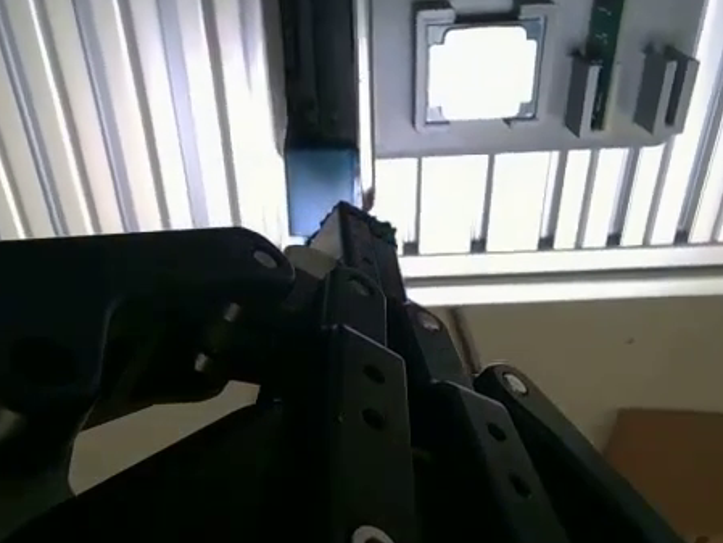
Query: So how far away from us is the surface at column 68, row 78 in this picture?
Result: Approximately 30.8 centimetres.
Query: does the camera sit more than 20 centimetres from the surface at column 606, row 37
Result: Yep.
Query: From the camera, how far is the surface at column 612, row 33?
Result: Approximately 28.5 centimetres.
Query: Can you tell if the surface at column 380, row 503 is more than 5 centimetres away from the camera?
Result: Yep.
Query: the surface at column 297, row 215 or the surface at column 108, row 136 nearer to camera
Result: The surface at column 297, row 215.
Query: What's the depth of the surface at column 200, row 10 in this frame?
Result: Approximately 29.5 centimetres.
